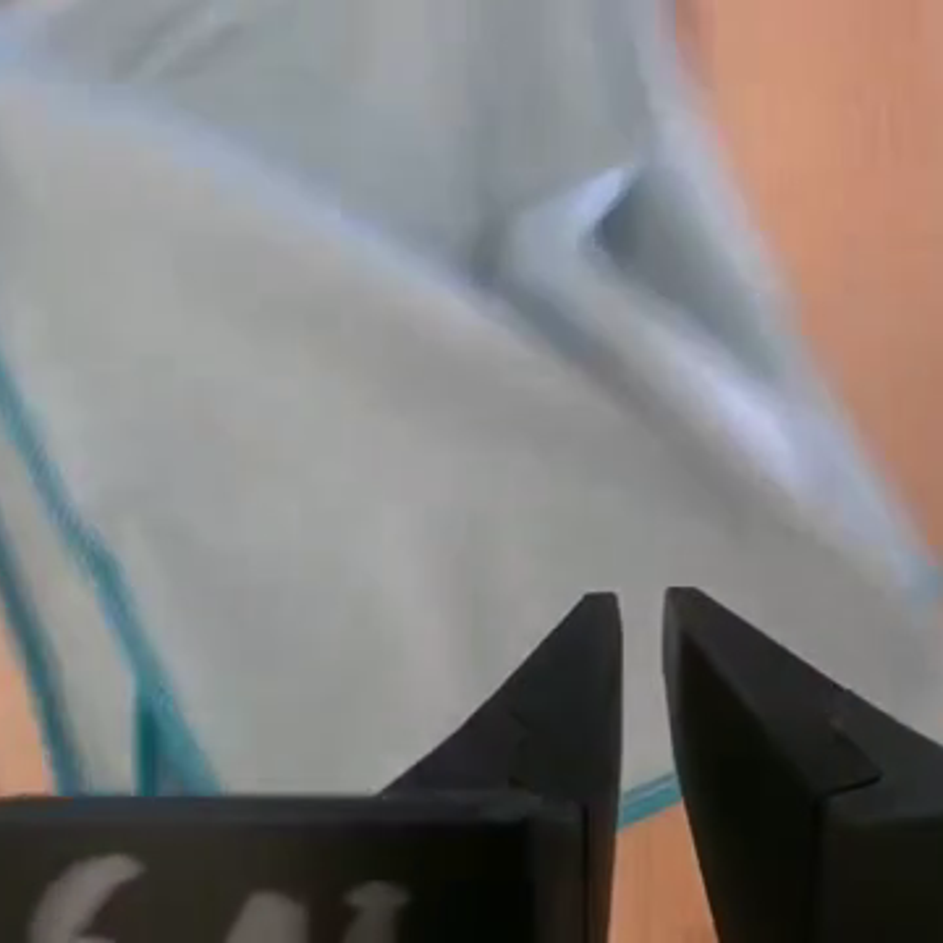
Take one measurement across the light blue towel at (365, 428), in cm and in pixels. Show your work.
Actual size ≈ 18.4 cm
Edges: (4, 604), (753, 240)
Size in pixels = sqrt((753 - 4)^2 + (604 - 240)^2) = 833 px
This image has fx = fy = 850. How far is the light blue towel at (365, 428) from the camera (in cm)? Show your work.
Distance from the camera = focal length * actual size / size in pixels = 850 * 18.4 / 833 = 18.8 cm
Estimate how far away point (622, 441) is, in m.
0.168
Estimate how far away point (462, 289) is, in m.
0.169
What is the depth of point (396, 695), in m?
0.182
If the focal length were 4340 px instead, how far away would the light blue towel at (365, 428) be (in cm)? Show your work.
Distance from the camera = focal length * actual size / size in pixels = 4340 * 18.4 / 833 = 95.9 cm
